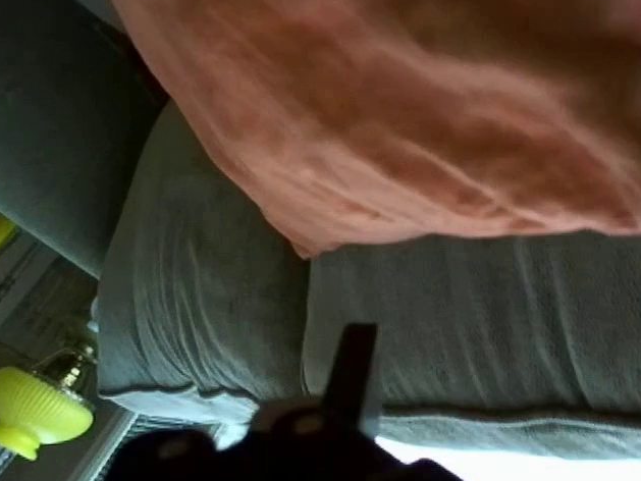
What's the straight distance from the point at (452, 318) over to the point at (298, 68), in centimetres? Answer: about 23.3 cm
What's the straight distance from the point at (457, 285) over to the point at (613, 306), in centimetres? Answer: about 11.9 cm
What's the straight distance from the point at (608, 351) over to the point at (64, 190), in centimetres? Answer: about 102.8 cm
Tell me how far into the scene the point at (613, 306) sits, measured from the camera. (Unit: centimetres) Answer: about 31.8 cm
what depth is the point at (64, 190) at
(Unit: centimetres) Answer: about 120.6 cm
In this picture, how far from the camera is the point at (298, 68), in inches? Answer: about 9.2 in
